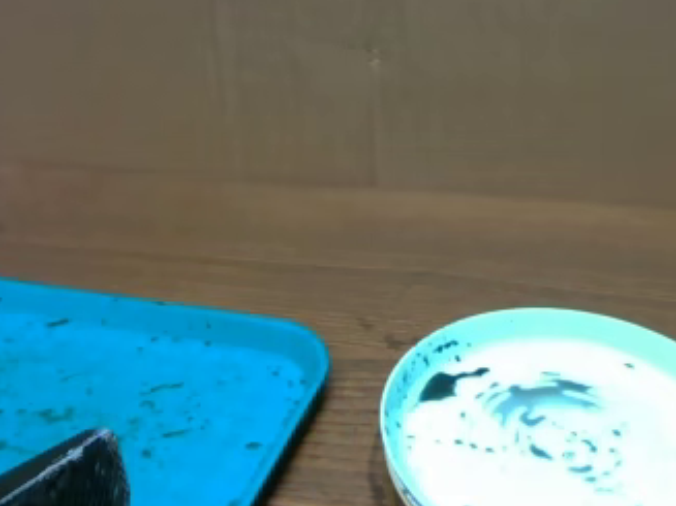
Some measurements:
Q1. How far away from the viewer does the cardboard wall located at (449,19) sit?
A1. 0.55 m

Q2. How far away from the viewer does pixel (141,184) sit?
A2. 0.68 m

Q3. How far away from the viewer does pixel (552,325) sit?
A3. 0.39 m

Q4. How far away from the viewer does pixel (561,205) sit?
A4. 0.58 m

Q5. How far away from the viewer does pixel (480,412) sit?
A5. 0.34 m

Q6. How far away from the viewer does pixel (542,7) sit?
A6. 0.52 m

